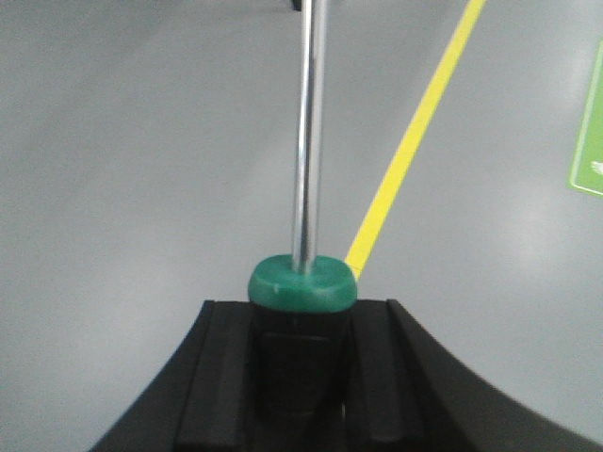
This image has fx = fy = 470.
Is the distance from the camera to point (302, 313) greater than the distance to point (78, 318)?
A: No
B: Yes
A
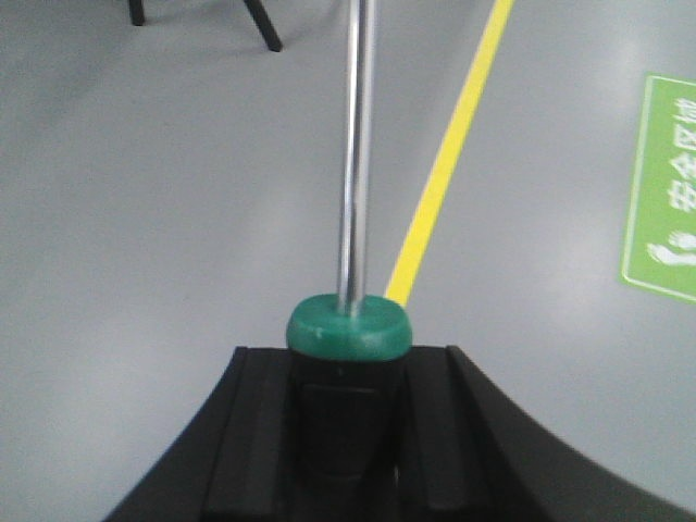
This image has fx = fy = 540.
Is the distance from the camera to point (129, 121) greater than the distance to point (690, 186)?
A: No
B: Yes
B
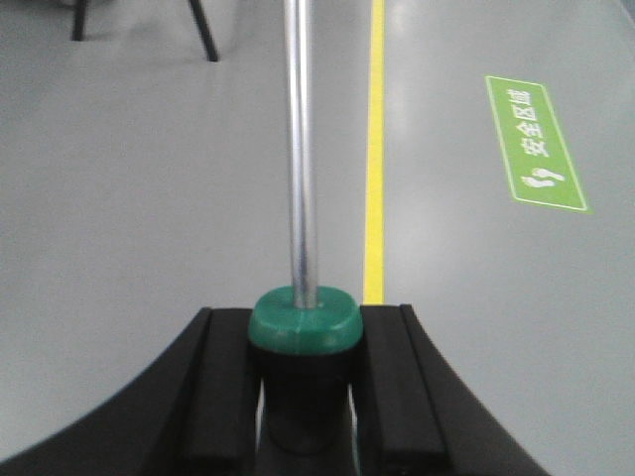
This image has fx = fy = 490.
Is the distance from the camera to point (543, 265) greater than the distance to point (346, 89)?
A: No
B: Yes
A
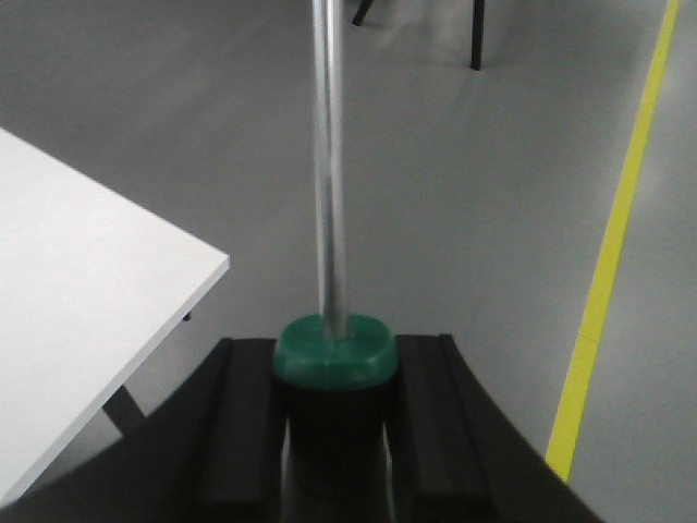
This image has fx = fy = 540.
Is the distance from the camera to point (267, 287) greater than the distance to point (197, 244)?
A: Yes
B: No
A
